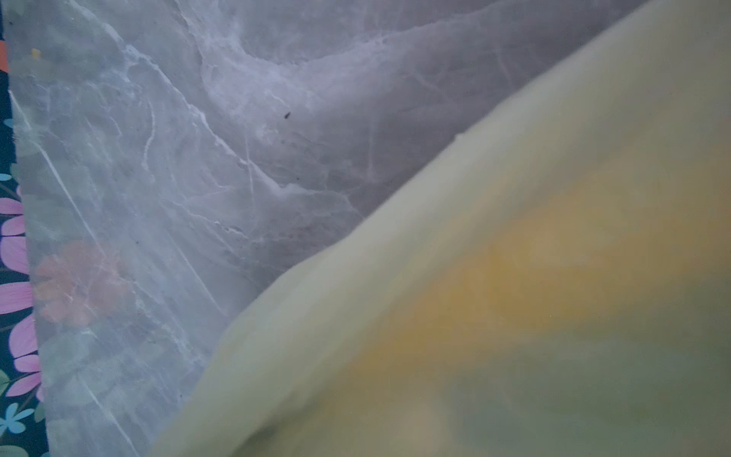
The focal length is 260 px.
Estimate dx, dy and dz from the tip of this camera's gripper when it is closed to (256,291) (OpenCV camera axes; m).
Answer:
(-0.062, -0.018, 0.035)

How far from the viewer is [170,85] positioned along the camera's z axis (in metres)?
0.15

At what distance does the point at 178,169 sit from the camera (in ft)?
0.49

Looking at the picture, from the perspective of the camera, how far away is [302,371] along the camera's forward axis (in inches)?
4.74

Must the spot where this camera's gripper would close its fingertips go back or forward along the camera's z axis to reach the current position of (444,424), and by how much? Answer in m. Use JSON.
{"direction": "back", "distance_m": 0.031}

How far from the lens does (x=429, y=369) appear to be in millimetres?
102

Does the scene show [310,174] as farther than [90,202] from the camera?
No

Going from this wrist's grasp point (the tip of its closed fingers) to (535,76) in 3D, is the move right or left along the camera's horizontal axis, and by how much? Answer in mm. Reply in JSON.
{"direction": "right", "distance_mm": 50}

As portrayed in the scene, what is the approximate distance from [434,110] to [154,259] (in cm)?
18.6

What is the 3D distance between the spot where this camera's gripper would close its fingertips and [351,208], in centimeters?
5.9

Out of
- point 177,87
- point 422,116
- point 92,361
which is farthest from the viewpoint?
point 92,361

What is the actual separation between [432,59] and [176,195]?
0.15 m

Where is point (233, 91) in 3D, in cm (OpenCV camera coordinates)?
(-7.2, -6.2, 13.0)

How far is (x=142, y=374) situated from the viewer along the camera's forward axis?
0.17 metres

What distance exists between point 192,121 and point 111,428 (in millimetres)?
223

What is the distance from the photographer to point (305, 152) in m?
0.12

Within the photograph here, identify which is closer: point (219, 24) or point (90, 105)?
point (219, 24)

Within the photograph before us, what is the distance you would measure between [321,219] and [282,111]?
5.2cm

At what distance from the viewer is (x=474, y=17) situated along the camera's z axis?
0.09 metres

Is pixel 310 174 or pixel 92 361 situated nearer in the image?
pixel 310 174

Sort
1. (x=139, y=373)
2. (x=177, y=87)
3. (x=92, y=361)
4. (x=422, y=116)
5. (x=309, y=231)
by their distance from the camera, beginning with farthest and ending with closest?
1. (x=92, y=361)
2. (x=139, y=373)
3. (x=177, y=87)
4. (x=309, y=231)
5. (x=422, y=116)

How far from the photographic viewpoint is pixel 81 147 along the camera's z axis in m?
0.19

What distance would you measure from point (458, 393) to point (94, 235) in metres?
0.26

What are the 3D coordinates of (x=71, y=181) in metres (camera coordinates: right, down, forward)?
(-0.235, -0.030, 0.197)

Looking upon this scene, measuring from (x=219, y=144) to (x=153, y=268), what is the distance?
0.304ft

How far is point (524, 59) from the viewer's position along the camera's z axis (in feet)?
0.27

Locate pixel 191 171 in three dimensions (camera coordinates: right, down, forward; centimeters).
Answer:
(-10.5, -2.8, 14.5)
